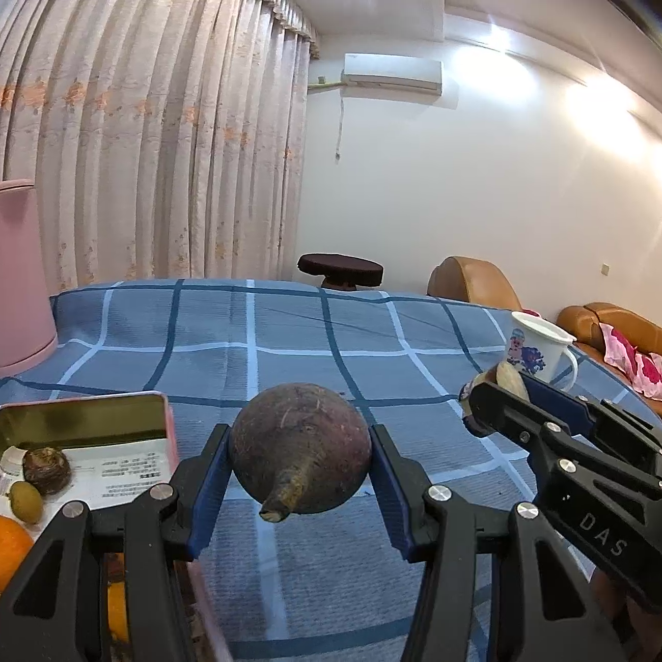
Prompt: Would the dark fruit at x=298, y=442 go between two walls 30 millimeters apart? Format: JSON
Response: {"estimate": false}

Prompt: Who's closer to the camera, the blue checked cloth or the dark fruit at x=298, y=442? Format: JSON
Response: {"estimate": "dark fruit"}

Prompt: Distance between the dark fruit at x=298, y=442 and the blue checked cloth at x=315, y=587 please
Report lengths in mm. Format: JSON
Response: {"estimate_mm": 109}

